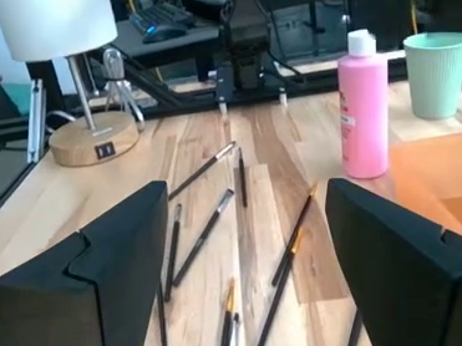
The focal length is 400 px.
depth to the taller pink bottle at (364, 64) = 40.7 centimetres
the taller pink bottle at (364, 64) real-world length = 16.5 centimetres
required jaw opening for the taller pink bottle at (364, 64) = 4.7 centimetres
